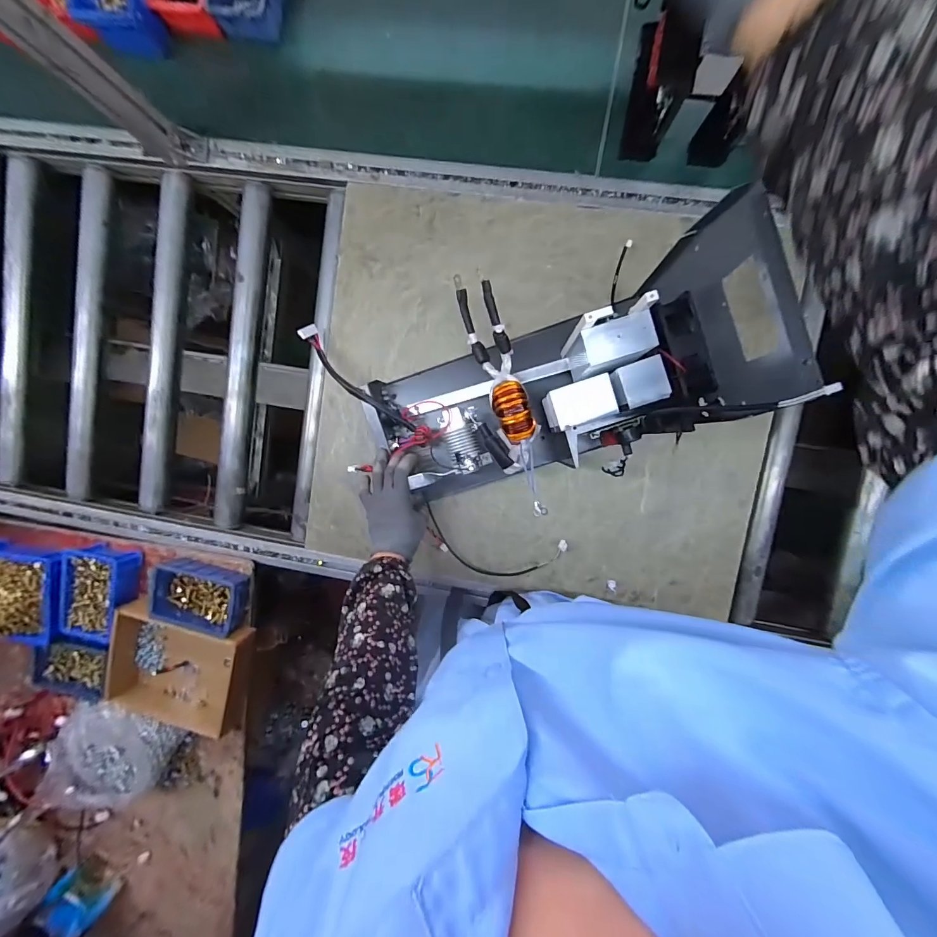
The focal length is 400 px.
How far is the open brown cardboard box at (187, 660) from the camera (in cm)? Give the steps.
Edge pixels: (109, 649), (248, 687)
Actual span ≈ 24.9 cm
Span in pixels = √((248 - 109)² + (687 - 649)²) = 144 px
Distance = focal length × actual span / span in pixels = 400 × 24.9 / 144 = 69.2 cm
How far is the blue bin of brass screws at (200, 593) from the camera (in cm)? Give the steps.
Edge pixels: (149, 581), (247, 610)
Actual span ≈ 17.2 cm
Span in pixels = √((247 - 149)² + (610 - 581)²) = 102 px
Distance = focal length × actual span / span in pixels = 400 × 17.2 / 102 = 67.5 cm
